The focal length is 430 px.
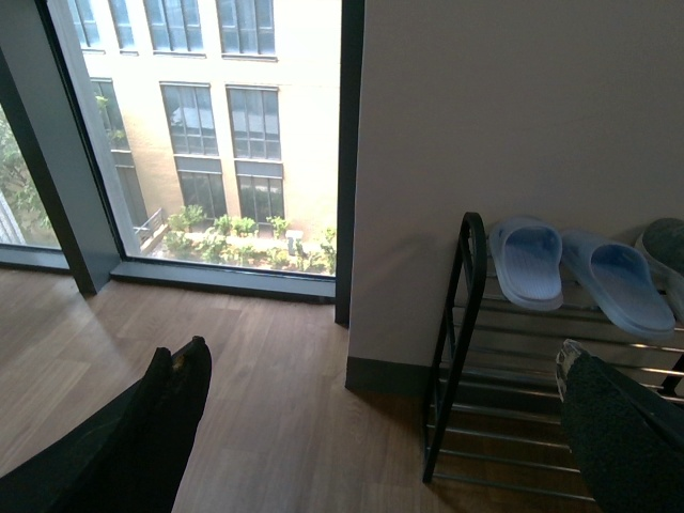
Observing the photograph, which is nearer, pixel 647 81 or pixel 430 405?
pixel 647 81

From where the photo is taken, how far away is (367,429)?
0.894 m

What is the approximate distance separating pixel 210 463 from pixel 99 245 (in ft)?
2.644

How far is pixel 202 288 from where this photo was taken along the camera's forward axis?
51.53 inches

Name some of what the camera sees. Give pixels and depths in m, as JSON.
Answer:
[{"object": "slides", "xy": [578, 266], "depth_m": 0.592}]

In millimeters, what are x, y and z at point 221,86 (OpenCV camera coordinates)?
(-280, -414, 994)

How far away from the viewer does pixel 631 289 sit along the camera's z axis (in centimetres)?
54.6

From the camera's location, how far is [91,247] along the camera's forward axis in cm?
128.1

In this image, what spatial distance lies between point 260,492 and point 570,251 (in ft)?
2.255

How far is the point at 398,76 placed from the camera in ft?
1.859

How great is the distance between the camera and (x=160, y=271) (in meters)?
1.353

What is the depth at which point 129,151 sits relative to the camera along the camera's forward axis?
1168 mm

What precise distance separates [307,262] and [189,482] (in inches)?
25.73

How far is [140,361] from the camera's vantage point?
43.12 inches

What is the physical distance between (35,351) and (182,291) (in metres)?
0.404

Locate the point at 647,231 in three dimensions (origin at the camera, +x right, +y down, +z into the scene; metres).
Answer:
(0.448, -0.046, 0.619)

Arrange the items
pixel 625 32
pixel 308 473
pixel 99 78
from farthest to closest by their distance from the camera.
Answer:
pixel 99 78, pixel 308 473, pixel 625 32

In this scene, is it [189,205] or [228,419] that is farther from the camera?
[189,205]
